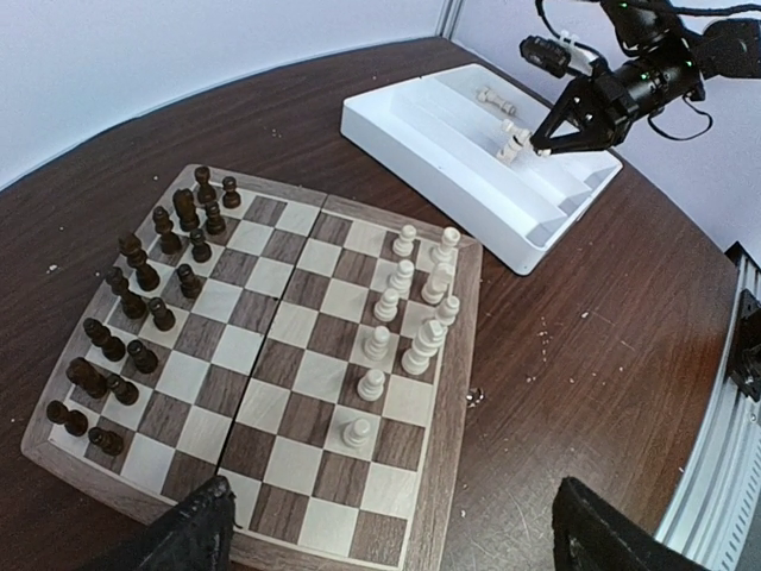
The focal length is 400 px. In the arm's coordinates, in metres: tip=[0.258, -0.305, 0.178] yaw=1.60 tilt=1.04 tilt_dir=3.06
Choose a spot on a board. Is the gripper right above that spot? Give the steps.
Board: at (250, 397)
Going straight down, the gripper lands at: (347, 523)
Offset right in the image: about -0.066 m
Offset up in the image: about 0.072 m
Image right, in the arm's axes = (cos(yaw), sin(yaw)) = (cos(1.60), sin(1.60)) = (-0.029, 1.000)
Image up, in the arm's axes = (-sin(yaw), cos(yaw)) = (-1.000, -0.029)
Move = offset right * image right + offset up * image up = -0.066 * (-0.029, 1.000) + 0.072 * (-1.000, -0.029) = (-0.070, -0.068) m
Target = tip + move = (0.258, -0.305) + (-0.070, -0.068) = (0.188, -0.373) m
Length of the move = sqrt((-0.070)^2 + (-0.068)^2) = 0.098 m
Lined up (within 0.02 m)? 0.098 >= 0.02, so no
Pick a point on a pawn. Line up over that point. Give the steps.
Pawn: at (144, 357)
Going straight down, the gripper lands at: (347, 523)
Offset right in the image: about -0.138 m
Offset up in the image: about 0.082 m
Image right, in the arm's axes = (cos(yaw), sin(yaw)) = (cos(1.60), sin(1.60)) = (-0.029, 1.000)
Image up, in the arm's axes = (-sin(yaw), cos(yaw)) = (-1.000, -0.029)
Move = offset right * image right + offset up * image up = -0.138 * (-0.029, 1.000) + 0.082 * (-1.000, -0.029) = (-0.078, -0.140) m
Target = tip + move = (0.258, -0.305) + (-0.078, -0.140) = (0.180, -0.445) m
Length of the move = sqrt((-0.078)^2 + (-0.140)^2) = 0.160 m
Already lined up (within 0.02 m)? 0.160 >= 0.02, so no
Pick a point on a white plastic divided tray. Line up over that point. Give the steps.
White plastic divided tray: at (426, 127)
Going straight down, the gripper lands at: (347, 523)
Offset right in the image: about 0.063 m
Offset up in the image: about 0.411 m
Image right, in the arm's axes = (cos(yaw), sin(yaw)) = (cos(1.60), sin(1.60)) = (-0.029, 1.000)
Image up, in the arm's axes = (-sin(yaw), cos(yaw)) = (-1.000, -0.029)
Move = offset right * image right + offset up * image up = 0.063 * (-0.029, 1.000) + 0.411 * (-1.000, -0.029) = (-0.413, 0.051) m
Target = tip + move = (0.258, -0.305) + (-0.413, 0.051) = (-0.155, -0.254) m
Length of the move = sqrt((-0.413)^2 + 0.051^2) = 0.416 m
Already lined up (within 0.02 m)? 0.416 >= 0.02, so no
